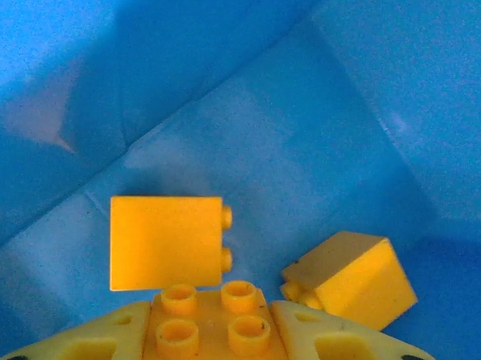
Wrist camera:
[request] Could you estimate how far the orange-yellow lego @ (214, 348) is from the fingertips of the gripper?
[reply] About 2.1 cm straight-line.
